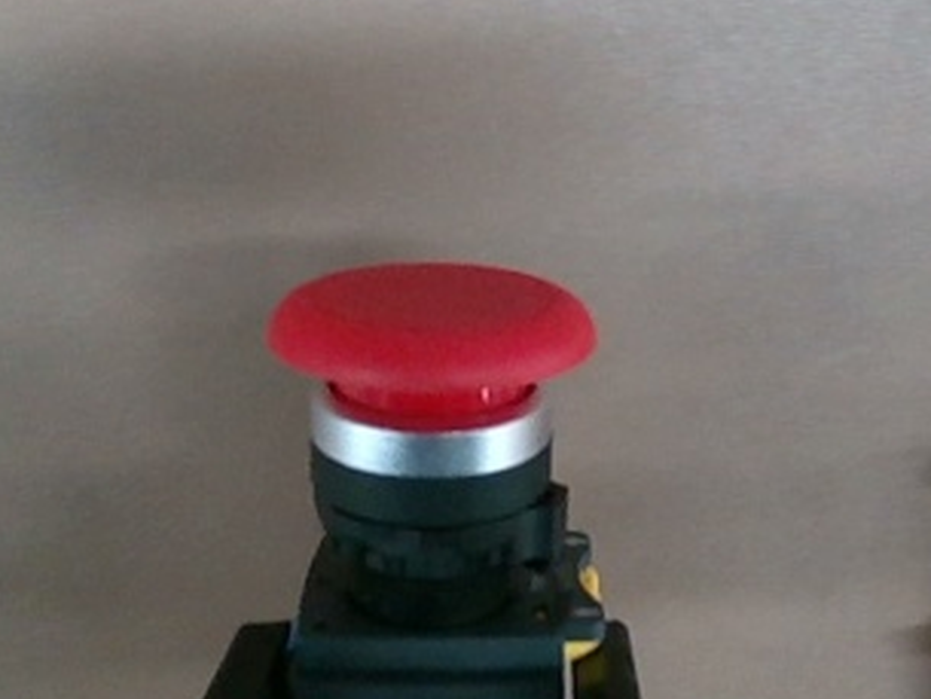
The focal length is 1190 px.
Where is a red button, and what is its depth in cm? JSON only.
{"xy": [434, 340], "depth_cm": 13.6}
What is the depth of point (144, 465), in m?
0.226
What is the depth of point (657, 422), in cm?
22.3
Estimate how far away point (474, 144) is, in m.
0.215
